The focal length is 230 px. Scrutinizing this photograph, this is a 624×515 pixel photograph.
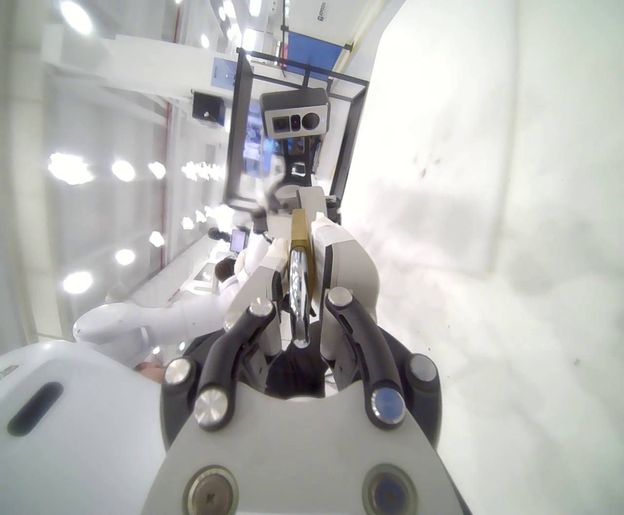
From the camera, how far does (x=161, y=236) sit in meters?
5.207

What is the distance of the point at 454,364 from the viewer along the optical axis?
0.659 ft

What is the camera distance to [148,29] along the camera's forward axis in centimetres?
367.5

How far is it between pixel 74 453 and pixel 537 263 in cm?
44.3

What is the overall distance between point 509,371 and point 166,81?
5149mm

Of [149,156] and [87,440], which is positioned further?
[149,156]

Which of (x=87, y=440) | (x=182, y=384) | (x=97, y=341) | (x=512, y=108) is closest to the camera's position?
(x=182, y=384)

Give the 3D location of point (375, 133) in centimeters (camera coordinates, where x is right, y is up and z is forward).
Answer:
(14.1, 23.4, 47.3)

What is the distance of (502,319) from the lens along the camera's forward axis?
0.165m

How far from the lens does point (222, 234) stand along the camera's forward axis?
3117mm

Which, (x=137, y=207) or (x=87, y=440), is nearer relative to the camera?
(x=87, y=440)

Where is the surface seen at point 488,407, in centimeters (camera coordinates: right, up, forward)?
(13.5, -11.8, 16.2)

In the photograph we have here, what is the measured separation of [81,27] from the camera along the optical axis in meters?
2.949

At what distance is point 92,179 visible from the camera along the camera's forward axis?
3772 millimetres

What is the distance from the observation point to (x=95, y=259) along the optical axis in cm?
406.7

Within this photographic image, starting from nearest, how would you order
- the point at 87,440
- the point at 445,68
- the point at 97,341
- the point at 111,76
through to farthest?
the point at 87,440
the point at 445,68
the point at 97,341
the point at 111,76

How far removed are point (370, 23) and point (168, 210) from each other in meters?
4.922

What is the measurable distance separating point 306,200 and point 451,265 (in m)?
0.155

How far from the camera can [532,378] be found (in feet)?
0.449

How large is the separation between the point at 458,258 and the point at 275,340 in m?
0.204

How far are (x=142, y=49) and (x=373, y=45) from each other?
3.655 m

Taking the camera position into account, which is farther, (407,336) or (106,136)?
(106,136)

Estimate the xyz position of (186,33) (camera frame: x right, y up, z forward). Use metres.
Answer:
(-2.093, 3.751, 3.826)
